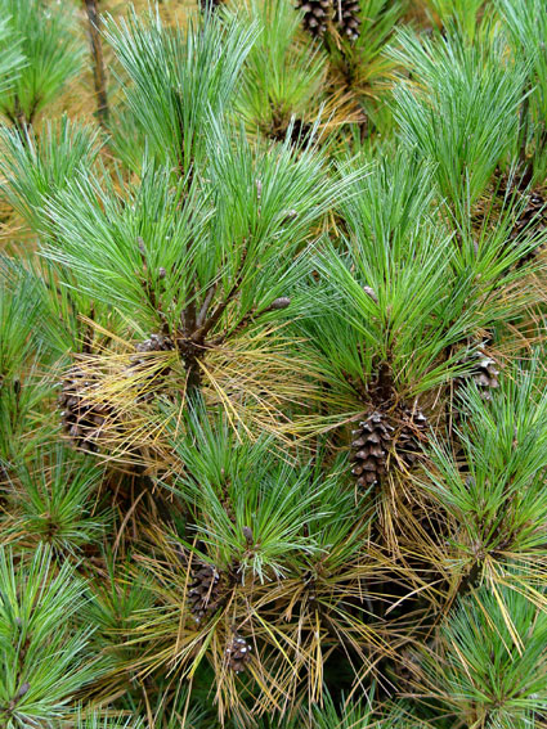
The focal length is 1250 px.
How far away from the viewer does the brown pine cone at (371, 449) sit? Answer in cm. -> Roughly 134.0 cm
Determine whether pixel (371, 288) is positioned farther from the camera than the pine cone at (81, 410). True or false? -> False
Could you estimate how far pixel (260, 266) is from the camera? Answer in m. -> Roughly 1.253 m
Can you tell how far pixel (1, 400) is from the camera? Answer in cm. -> Roughly 149.2 cm
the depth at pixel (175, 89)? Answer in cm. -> Roughly 130.4 cm
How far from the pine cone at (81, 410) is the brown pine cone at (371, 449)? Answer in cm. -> Roughly 34.7 cm
